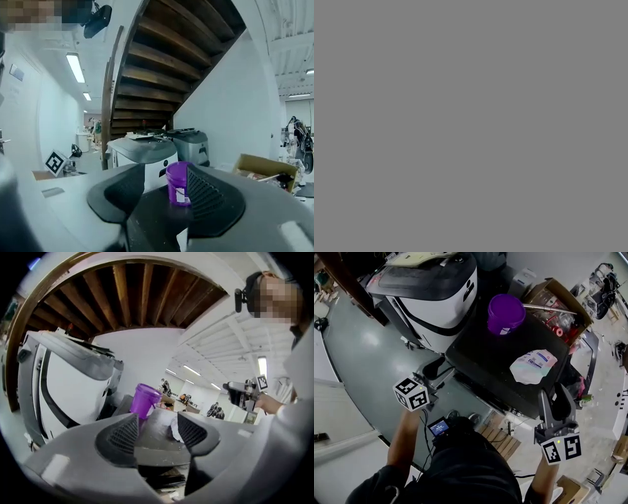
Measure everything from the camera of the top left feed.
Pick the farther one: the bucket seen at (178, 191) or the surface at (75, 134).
The surface at (75, 134)
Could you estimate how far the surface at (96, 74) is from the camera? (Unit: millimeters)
Approx. 2257 millimeters
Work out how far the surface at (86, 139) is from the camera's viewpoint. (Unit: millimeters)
Approx. 3685 millimeters
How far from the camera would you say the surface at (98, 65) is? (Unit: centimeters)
Approx. 183.9 centimeters
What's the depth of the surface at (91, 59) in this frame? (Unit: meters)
Approx. 1.615 meters
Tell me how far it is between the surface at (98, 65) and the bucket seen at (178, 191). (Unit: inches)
Approx. 105.3 inches
